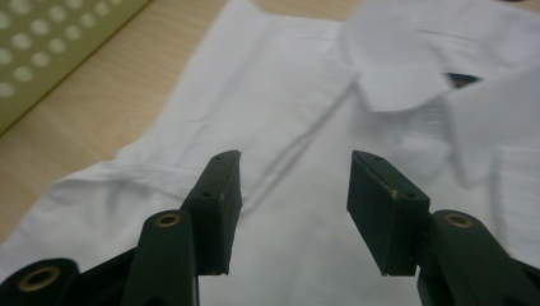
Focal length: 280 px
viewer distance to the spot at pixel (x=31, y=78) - 19.1 centimeters.
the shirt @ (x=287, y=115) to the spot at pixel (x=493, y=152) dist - 12.3 centimeters.
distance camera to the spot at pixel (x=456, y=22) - 21.2 centimeters.
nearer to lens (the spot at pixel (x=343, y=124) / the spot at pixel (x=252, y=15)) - The spot at pixel (x=343, y=124).
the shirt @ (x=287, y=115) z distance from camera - 18.2 centimeters.
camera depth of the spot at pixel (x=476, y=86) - 18.2 centimeters.
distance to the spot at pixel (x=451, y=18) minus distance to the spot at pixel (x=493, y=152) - 5.5 centimeters.
